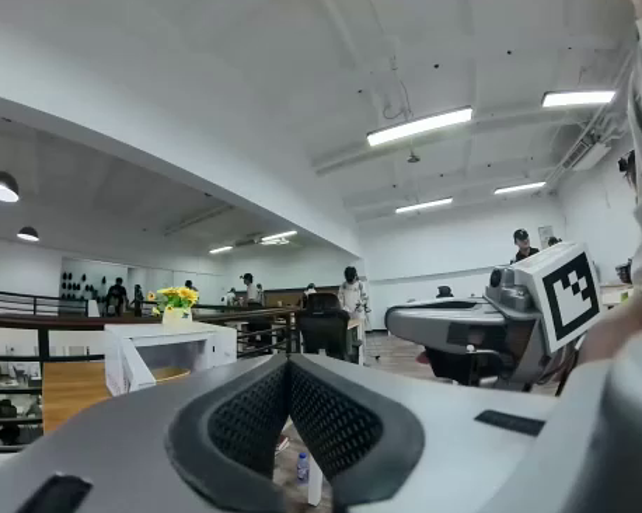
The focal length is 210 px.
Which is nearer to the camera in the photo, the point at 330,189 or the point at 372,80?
the point at 372,80

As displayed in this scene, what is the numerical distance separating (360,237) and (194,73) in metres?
5.368

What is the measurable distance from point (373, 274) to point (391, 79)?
4614 millimetres

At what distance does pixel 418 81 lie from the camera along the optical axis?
2.202 metres

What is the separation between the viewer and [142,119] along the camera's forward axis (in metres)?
1.035

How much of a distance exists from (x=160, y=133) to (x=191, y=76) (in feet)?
2.797

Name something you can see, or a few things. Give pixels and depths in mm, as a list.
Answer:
- microwave (167,351): 725 mm

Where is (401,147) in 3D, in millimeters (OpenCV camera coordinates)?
(1334, -1730, 3138)

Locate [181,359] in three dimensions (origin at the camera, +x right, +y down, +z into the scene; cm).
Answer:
(-57.7, 44.7, 72.9)

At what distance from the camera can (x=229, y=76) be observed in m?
1.852

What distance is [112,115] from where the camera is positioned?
2.730 feet

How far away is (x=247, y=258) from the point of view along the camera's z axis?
638.6 cm

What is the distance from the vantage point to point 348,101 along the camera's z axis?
2531 millimetres

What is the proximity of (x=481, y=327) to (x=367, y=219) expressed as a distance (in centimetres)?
598.8

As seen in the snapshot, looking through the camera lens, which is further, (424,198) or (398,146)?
(424,198)

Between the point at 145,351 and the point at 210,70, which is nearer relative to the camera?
the point at 145,351

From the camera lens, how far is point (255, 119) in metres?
2.294

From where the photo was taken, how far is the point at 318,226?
355.4 centimetres
